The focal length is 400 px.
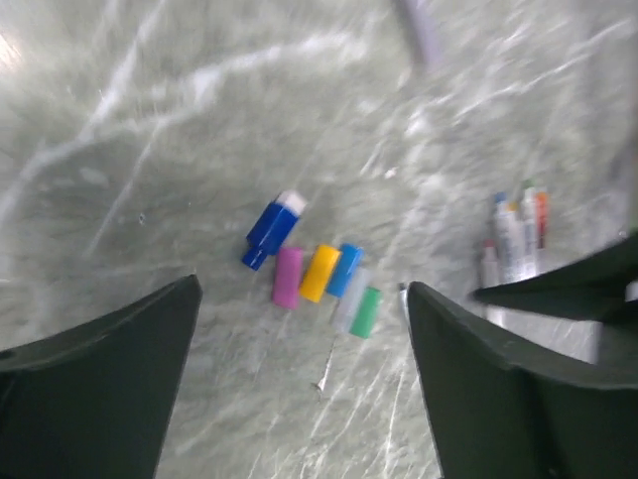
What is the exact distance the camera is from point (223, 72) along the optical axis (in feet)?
0.541

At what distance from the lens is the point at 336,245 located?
225 millimetres

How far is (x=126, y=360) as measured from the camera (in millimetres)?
94

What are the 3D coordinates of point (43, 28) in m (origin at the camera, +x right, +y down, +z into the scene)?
(-0.089, -0.068, 0.127)

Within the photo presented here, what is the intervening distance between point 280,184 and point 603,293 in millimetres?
188

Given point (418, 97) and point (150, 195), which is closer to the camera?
point (150, 195)

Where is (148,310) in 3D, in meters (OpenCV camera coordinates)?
(-0.046, 0.019, 0.107)

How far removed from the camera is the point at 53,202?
13.9 cm

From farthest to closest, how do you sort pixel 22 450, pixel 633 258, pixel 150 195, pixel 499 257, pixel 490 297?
pixel 499 257
pixel 490 297
pixel 633 258
pixel 150 195
pixel 22 450

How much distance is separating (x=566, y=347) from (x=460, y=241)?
1.111 feet

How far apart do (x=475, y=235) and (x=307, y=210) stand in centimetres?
16.7

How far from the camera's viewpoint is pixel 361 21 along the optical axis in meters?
0.201

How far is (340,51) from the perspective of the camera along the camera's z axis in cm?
19.7

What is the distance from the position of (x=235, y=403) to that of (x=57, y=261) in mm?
114

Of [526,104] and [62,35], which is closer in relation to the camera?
[62,35]

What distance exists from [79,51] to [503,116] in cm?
27.9

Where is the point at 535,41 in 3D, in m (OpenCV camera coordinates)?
(0.169, -0.154, 0.304)

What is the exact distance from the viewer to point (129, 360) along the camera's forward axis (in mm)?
95

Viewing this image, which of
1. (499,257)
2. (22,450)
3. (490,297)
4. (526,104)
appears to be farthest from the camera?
(499,257)

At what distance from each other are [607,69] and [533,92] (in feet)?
0.484

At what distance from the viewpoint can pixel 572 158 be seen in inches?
15.49

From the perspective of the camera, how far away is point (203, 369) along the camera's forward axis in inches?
7.52

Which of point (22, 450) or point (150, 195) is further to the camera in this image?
point (150, 195)
